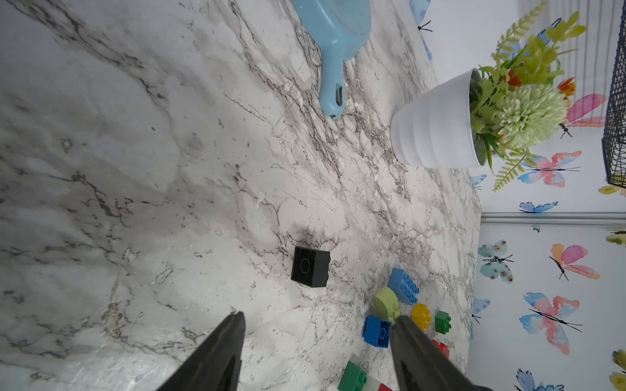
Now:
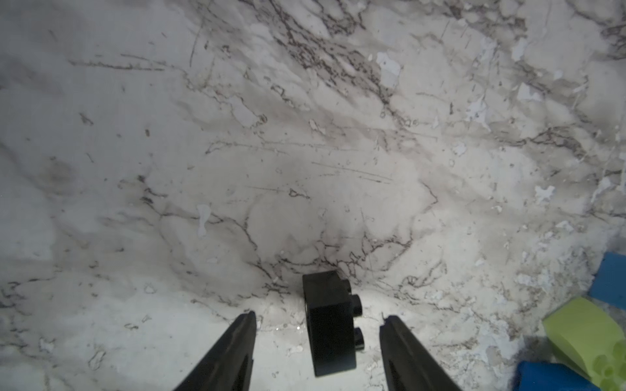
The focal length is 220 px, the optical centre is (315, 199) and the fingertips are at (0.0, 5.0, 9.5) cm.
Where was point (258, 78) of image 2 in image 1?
[299, 145]
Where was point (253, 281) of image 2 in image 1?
[273, 243]
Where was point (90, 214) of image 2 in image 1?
[201, 174]
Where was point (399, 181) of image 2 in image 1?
[338, 212]
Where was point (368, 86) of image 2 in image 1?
[334, 168]
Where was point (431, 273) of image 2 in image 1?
[342, 261]
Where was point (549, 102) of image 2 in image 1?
[382, 200]
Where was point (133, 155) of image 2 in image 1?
[237, 153]
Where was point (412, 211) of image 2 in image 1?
[340, 228]
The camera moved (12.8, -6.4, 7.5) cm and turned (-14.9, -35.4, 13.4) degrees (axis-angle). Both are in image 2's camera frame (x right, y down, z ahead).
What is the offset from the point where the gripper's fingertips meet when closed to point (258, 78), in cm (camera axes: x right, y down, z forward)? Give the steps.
Match in image 1: (299, 145)
Lens distortion: small
With the camera's turn undone = (299, 145) rotated by (14.9, 35.4, -13.4) degrees = (429, 51)
Shift in x = 429 - 258 = 171 px
Pixels from centre = 429 - 315 = 114 px
Depth = (focal length · move right - pixels from centre · move ahead) / shift = (220 · 12.8 - 114 · 7.5) / 171 = (2816 - 855) / 171 = 1961 / 171 = 11.5 cm
Right of the camera ≈ -3.0 cm
Down from the camera ≈ -5.9 cm
Offset = (right, down, depth) - fingertips = (-3.0, -5.9, 11.5) - (0.0, 5.0, 9.5) = (-3.0, -10.9, 2.0) cm
Would closing now pinch that exact spot? no
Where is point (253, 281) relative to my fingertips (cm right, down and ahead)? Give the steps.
Match in image 1: (273, 243)
Lens distortion: small
With the camera's turn undone = (273, 243) rotated by (14.9, 35.4, -13.4) degrees = (420, 177)
Shift in x = 420 - 253 = 167 px
Pixels from centre = 420 - 315 = 105 px
Depth = (focal length · move right - pixels from centre · move ahead) / shift = (220 · 12.8 - 105 · 7.5) / 167 = (2816 - 787.5) / 167 = 2028.5 / 167 = 12.1 cm
Right of the camera ≈ -3.4 cm
Down from the camera ≈ 4.3 cm
Offset = (right, down, depth) - fingertips = (-3.4, 4.3, 12.1) - (0.0, 5.0, 9.5) = (-3.4, -0.7, 2.6) cm
Would closing now pinch that exact spot? no
